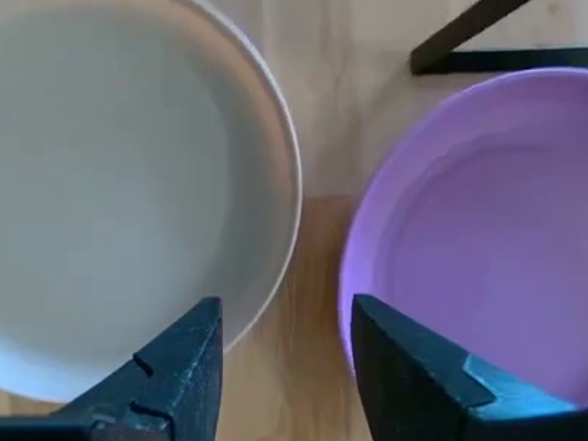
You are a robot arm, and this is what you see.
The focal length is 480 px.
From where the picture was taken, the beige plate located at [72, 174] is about 212 mm away.
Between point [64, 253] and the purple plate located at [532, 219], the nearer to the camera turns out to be point [64, 253].
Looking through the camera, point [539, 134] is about 242 mm away.
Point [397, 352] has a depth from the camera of 80 mm.
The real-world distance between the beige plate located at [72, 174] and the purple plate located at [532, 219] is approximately 224 mm.
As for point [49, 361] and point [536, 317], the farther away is point [536, 317].
